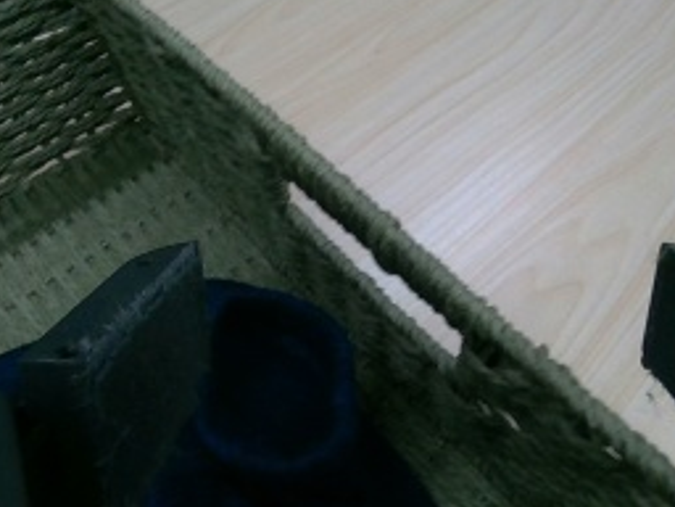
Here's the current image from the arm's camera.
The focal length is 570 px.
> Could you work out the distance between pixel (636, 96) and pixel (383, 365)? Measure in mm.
235 mm.
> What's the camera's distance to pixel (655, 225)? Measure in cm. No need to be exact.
28 cm.
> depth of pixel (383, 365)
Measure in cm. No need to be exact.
23 cm.
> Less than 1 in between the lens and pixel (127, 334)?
No.
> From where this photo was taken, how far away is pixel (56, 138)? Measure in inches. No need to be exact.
12 in.
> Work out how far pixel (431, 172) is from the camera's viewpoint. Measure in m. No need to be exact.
0.30 m.
